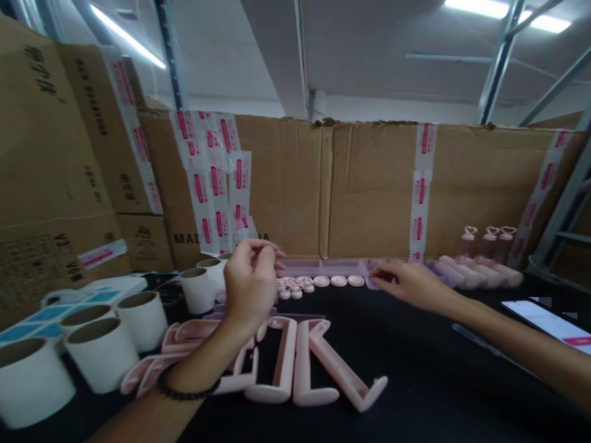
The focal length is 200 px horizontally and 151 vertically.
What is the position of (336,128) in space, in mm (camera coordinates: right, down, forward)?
(90, -270, 436)

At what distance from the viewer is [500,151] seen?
42.3 cm

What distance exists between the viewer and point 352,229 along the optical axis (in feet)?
1.70

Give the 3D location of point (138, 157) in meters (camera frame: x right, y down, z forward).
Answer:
(-0.322, -0.178, 0.481)

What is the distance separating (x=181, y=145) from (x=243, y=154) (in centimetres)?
12.5

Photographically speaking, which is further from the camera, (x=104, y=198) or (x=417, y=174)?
(x=104, y=198)

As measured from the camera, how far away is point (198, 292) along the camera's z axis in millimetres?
380

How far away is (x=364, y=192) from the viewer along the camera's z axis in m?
0.48

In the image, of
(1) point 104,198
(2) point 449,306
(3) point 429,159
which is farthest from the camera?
(1) point 104,198

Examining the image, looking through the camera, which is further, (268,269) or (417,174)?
(417,174)

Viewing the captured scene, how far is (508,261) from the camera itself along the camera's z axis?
52.7cm

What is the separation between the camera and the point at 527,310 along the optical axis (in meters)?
0.32

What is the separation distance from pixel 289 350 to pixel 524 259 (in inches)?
29.51

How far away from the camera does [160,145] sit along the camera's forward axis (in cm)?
47.0

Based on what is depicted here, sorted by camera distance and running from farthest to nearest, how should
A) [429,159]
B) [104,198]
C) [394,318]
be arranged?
[104,198]
[429,159]
[394,318]

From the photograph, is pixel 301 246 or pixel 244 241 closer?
pixel 244 241

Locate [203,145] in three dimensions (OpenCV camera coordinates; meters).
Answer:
(-0.190, -0.213, 0.465)

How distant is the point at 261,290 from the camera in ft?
0.72

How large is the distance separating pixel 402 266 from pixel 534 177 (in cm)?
54.6

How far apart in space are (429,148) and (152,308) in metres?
0.66

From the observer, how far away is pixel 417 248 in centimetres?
52.1

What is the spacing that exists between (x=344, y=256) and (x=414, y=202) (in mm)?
268

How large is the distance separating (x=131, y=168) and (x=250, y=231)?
30.0 cm
